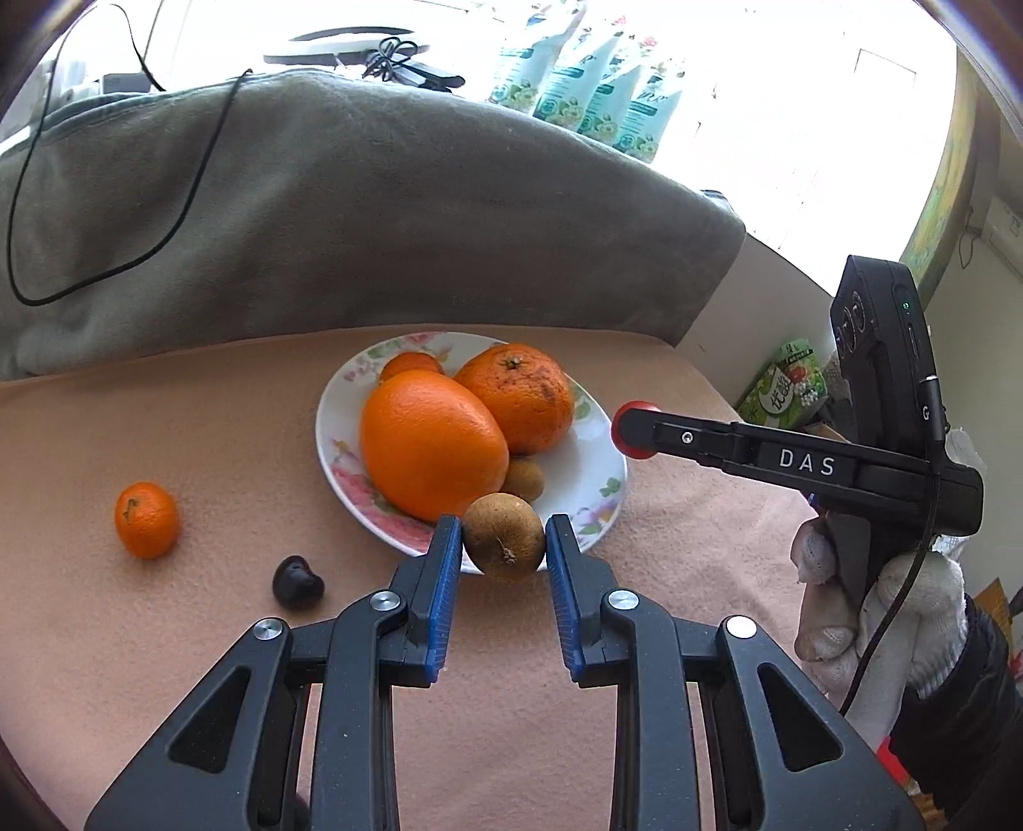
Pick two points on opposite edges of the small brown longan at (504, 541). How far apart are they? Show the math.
Physical size: about 2.8 cm
Endpoints: (494, 493), (513, 580)
Size in pixels = sqrt((513 - 494)^2 + (580 - 493)^2) = 89 px
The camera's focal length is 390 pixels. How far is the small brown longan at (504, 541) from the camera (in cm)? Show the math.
Depth = focal length * physical size / size in pixels = 390 * 2.8 / 89 = 12.3 cm
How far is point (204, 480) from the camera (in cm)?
16.7
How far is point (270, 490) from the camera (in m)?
0.18
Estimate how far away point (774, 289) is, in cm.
47.9
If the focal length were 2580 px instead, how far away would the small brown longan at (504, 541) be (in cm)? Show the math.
Depth = focal length * physical size / size in pixels = 2580 * 2.8 / 89 = 81.2 cm
